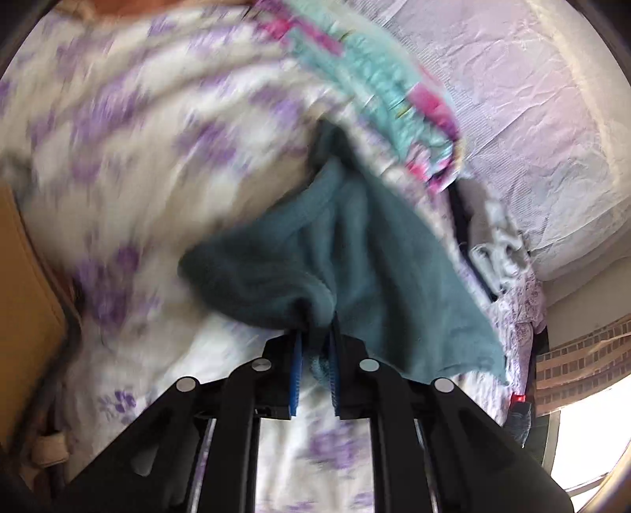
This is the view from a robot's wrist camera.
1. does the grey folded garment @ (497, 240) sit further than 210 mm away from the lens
yes
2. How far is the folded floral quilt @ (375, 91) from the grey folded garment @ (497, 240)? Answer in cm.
roughly 33.4 cm
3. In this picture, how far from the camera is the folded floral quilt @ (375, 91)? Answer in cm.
Estimated at 27.2 cm.
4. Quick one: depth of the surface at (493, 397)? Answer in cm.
Looks like 35.2 cm.
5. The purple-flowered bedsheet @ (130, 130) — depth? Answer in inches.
The camera is 3.7 in from the purple-flowered bedsheet @ (130, 130).
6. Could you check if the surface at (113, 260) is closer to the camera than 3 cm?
no
